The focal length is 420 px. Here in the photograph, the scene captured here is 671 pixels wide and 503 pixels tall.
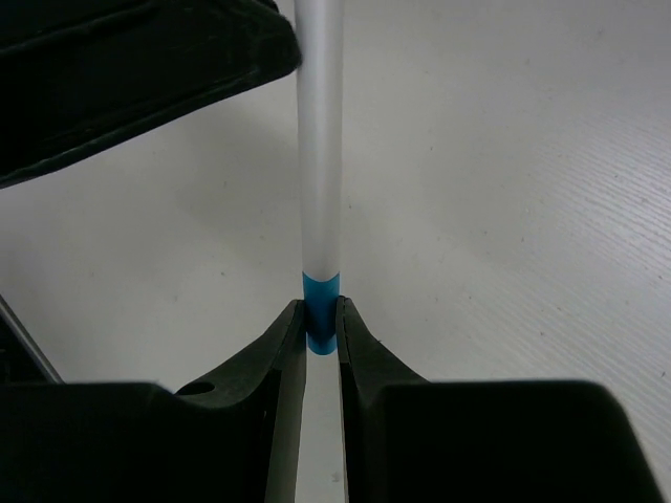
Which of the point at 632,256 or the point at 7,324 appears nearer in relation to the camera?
the point at 632,256

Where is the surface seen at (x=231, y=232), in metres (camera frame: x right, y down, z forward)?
(-0.086, -0.018, 0.336)

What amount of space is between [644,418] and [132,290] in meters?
0.395

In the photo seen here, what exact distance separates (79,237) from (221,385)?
421 mm

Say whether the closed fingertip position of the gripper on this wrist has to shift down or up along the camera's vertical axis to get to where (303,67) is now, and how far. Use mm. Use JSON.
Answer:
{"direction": "up", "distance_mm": 69}

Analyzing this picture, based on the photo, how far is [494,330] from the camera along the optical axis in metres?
0.252

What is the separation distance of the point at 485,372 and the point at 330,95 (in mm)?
204

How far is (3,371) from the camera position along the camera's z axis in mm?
435

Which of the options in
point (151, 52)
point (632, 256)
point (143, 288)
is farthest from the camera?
point (143, 288)

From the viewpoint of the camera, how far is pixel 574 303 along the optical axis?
23.4cm

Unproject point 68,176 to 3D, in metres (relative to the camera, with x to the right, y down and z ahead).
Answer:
(-0.279, -0.081, 0.426)

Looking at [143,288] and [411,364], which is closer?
[411,364]

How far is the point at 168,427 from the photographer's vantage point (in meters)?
0.037

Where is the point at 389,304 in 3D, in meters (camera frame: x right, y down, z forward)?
(0.035, 0.034, 0.280)

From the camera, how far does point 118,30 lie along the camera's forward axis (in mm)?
93

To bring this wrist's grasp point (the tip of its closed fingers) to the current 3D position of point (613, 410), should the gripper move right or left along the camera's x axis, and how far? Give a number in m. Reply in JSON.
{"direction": "right", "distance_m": 0.027}

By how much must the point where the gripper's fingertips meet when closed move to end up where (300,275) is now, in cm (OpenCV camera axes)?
(-2.2, -0.4, 16.0)

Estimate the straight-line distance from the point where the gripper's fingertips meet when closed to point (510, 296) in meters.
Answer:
0.147

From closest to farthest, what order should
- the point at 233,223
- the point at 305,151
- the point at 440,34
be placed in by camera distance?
the point at 305,151, the point at 440,34, the point at 233,223

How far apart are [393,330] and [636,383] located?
138 millimetres

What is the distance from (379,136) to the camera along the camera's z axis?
11.20 inches

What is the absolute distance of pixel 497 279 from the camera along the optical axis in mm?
251

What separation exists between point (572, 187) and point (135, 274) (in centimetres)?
35.8

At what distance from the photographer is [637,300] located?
0.221 meters

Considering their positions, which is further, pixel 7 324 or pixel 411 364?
pixel 7 324

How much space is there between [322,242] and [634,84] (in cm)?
21.1

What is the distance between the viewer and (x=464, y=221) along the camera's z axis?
260 millimetres
